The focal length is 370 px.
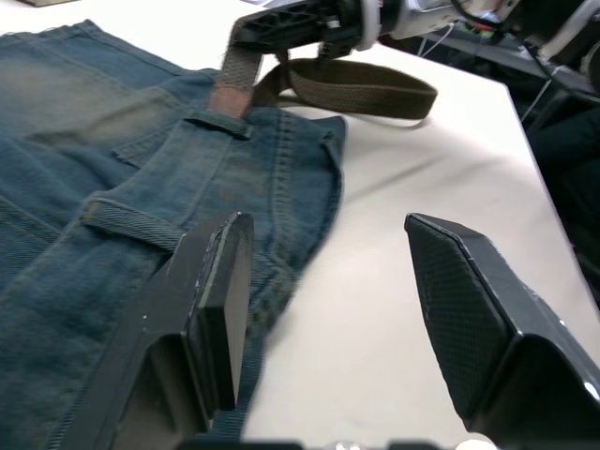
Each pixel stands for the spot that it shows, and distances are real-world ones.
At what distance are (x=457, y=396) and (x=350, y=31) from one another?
283mm

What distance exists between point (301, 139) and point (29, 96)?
214 millimetres

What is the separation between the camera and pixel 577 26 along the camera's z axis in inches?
11.02

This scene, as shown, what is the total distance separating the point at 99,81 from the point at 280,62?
0.544 feet

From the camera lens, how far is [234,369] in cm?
6.7

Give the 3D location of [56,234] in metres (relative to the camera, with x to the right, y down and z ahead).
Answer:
(-0.124, 0.005, 0.187)

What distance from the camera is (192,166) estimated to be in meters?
0.254

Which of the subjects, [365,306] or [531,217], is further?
[531,217]

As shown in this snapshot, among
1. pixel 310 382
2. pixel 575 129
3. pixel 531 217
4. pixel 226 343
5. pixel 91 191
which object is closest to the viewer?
pixel 226 343

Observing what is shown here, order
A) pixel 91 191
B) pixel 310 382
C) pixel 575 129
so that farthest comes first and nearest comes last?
pixel 575 129
pixel 91 191
pixel 310 382

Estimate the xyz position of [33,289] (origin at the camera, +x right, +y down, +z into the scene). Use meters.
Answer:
(-0.116, 0.028, 0.159)

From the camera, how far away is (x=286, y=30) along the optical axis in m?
0.293

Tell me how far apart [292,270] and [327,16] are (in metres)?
0.206

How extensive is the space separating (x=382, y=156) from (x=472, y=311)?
0.288m

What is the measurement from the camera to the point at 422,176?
0.326 m

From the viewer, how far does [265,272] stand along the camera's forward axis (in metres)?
0.191

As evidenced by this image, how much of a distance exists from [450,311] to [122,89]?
34.3cm

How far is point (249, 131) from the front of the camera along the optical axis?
297 millimetres

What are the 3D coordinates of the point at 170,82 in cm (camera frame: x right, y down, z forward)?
(-12.2, -13.5, 34.8)

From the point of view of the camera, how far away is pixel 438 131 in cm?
40.6

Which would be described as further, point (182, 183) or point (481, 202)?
point (481, 202)

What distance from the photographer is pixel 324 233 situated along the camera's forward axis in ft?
0.775

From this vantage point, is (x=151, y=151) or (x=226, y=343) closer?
(x=226, y=343)
